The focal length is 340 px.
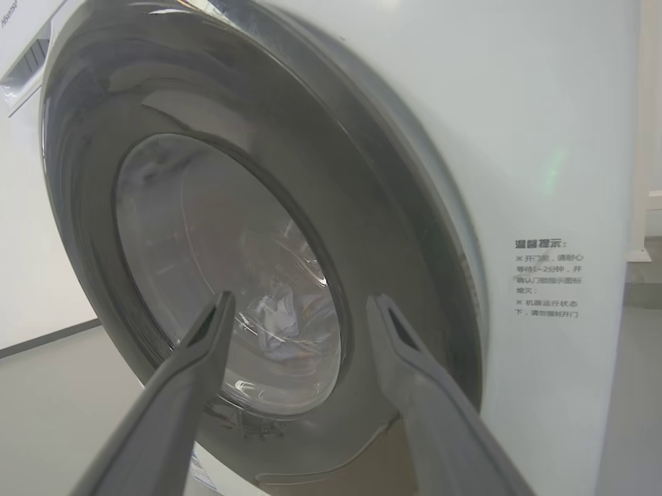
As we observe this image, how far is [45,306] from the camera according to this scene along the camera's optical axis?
1463mm

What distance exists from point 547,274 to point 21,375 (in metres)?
1.82

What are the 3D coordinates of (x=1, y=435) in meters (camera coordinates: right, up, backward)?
(-1.030, -0.587, -0.866)

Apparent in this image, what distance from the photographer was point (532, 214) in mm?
180

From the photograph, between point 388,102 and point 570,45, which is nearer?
point 570,45

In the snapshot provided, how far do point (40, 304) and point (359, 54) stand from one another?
6.376ft

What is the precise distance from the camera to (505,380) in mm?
221

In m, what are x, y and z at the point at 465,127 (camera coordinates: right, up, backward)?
(0.065, 0.059, -0.179)

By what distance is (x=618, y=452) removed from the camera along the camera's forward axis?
55.1 centimetres

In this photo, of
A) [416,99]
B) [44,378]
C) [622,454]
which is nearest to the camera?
[416,99]

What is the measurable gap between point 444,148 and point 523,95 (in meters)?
0.04

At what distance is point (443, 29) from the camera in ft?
0.55

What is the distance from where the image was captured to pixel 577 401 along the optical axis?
0.20 metres

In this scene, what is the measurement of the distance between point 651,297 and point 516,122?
986mm

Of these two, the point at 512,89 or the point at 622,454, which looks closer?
the point at 512,89

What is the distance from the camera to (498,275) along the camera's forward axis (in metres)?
0.20

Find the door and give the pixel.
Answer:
[374, 226]

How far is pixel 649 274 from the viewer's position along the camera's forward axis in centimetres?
86.7
